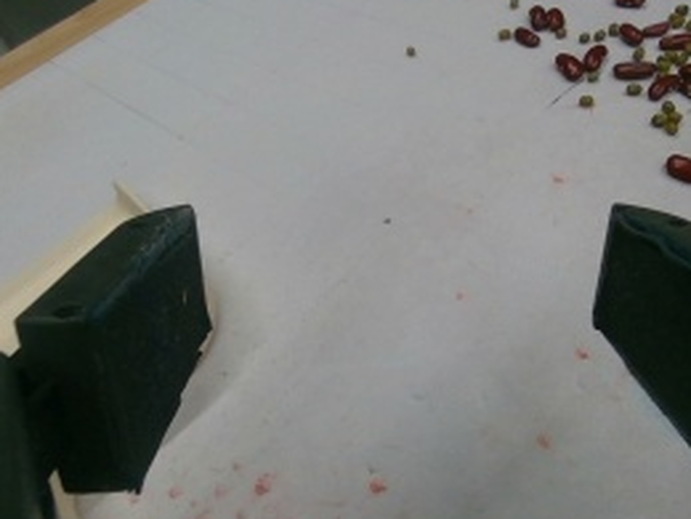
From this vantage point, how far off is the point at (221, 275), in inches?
Approx. 8 inches.

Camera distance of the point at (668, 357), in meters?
Approx. 0.09 meters.

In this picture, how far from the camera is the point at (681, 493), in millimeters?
Approx. 133 millimeters.

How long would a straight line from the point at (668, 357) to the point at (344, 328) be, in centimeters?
Approx. 11 centimeters.

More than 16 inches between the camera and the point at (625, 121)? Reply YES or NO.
NO.

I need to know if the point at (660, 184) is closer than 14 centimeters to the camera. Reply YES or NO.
NO.

